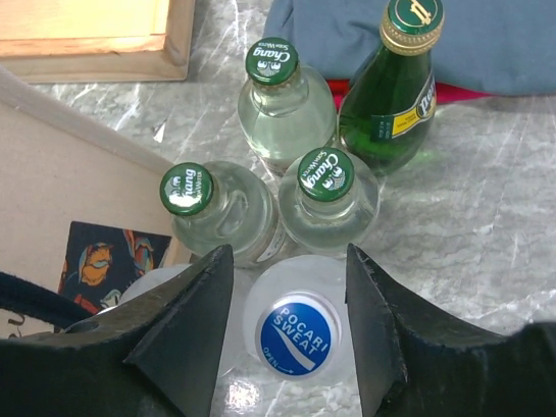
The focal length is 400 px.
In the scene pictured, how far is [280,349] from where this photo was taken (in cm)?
13.9

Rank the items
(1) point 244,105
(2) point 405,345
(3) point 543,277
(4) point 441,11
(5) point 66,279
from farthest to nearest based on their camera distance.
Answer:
1. (3) point 543,277
2. (1) point 244,105
3. (5) point 66,279
4. (4) point 441,11
5. (2) point 405,345

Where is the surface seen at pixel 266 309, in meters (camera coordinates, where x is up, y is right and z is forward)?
(-0.036, -0.004, 0.143)

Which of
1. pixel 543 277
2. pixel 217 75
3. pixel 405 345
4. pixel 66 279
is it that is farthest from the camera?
pixel 217 75

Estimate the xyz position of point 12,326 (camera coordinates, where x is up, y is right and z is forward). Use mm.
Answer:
(-52, -116, 181)

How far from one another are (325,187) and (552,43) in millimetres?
251

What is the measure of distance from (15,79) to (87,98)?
0.876ft

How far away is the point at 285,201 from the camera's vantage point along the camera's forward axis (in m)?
0.233

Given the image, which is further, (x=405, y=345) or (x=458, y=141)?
(x=458, y=141)

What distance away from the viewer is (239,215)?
0.226 meters

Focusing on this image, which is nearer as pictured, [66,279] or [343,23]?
[66,279]

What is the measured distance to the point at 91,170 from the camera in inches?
8.85

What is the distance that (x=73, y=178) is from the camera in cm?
21.2

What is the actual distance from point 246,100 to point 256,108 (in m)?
0.011

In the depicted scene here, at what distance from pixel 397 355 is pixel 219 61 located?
0.377m

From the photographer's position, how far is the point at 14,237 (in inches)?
7.06

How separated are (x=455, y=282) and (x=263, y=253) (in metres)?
0.170

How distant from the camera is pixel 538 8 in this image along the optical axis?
30.5 cm

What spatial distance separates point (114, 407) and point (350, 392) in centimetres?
30.0

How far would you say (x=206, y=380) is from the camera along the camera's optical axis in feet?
0.372

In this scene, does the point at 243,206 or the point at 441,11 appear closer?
the point at 441,11

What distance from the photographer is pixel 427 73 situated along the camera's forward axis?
21.6 centimetres

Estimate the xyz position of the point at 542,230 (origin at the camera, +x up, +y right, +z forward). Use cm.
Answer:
(-1.9, 22.3, 32.3)
